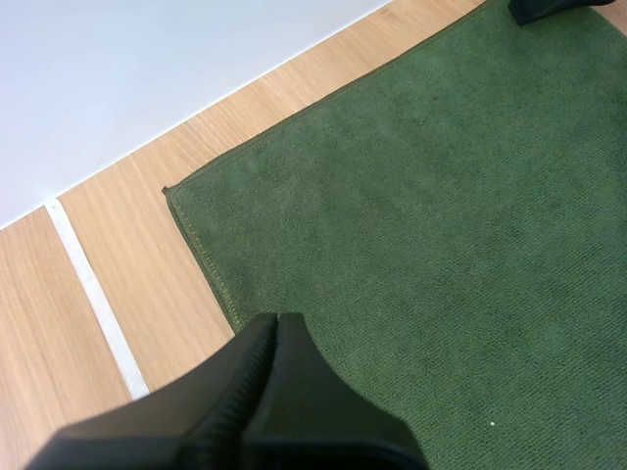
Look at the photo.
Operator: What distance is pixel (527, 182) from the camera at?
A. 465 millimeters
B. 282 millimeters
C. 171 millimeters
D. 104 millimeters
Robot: B. 282 millimeters
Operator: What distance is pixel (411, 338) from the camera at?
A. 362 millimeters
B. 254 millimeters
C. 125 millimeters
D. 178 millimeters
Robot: B. 254 millimeters
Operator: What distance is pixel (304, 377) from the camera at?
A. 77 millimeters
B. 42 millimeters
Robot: A. 77 millimeters
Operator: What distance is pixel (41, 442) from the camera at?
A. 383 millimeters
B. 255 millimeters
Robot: B. 255 millimeters
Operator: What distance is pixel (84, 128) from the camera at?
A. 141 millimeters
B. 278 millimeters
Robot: B. 278 millimeters
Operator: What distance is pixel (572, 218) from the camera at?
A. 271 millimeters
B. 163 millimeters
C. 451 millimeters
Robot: A. 271 millimeters
